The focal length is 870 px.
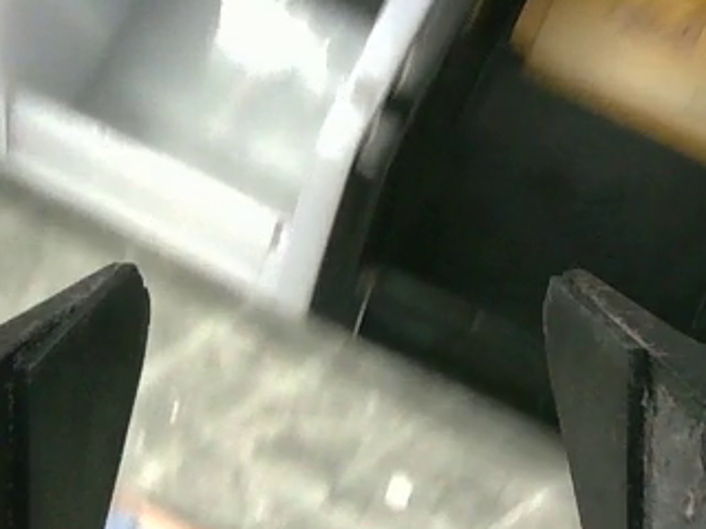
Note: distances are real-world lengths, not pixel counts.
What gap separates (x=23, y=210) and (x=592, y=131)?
197 mm

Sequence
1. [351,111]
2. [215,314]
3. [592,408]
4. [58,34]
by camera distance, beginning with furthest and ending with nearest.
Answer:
1. [215,314]
2. [58,34]
3. [351,111]
4. [592,408]

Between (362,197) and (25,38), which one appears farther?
(25,38)

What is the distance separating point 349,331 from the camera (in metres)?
0.256

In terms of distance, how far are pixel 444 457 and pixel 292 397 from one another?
0.052m

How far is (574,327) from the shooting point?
0.429 ft

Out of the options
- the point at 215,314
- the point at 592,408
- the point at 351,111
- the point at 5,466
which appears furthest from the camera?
the point at 215,314

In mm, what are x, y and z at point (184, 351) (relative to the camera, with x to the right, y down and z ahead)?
(-55, 28, 290)

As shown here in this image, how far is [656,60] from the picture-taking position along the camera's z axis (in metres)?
0.283

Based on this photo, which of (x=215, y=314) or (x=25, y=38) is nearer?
(x=25, y=38)

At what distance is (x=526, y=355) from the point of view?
9.45 inches

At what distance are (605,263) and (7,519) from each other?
221 millimetres

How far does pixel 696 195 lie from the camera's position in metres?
0.282

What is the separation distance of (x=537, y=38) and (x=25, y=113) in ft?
0.544

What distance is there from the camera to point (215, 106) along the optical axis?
301 millimetres

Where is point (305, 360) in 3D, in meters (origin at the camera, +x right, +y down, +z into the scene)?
(-0.015, 0.031, 0.286)

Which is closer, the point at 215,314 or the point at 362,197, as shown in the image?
the point at 362,197

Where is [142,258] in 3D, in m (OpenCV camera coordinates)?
(-0.071, -0.002, 0.296)

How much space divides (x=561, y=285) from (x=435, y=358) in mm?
113

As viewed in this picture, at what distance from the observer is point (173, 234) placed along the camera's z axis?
26.2 cm

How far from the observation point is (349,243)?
0.232 metres

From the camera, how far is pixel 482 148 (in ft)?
0.952

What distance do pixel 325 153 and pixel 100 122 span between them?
121mm
